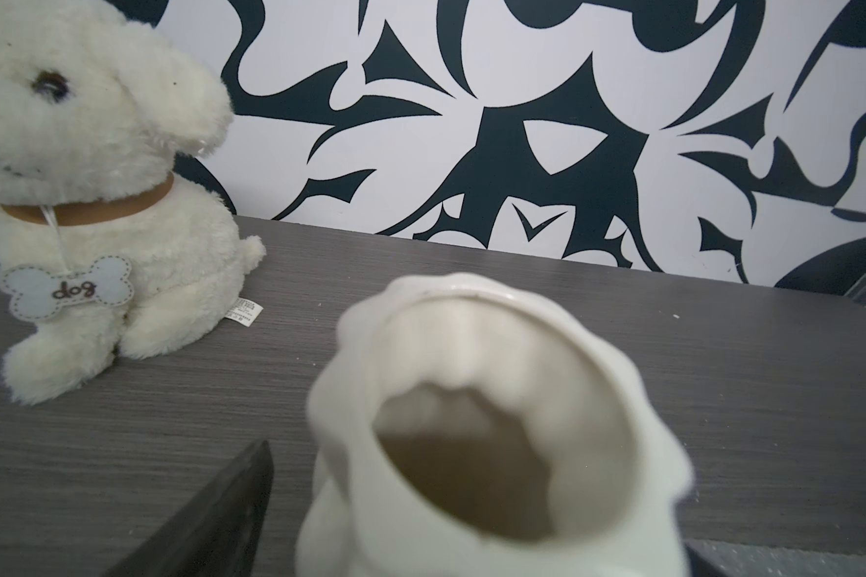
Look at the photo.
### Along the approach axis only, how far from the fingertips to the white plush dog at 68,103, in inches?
4.4

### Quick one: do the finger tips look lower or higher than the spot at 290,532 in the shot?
Higher.

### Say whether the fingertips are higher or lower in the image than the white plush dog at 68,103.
Lower.

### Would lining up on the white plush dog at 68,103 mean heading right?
Nope.

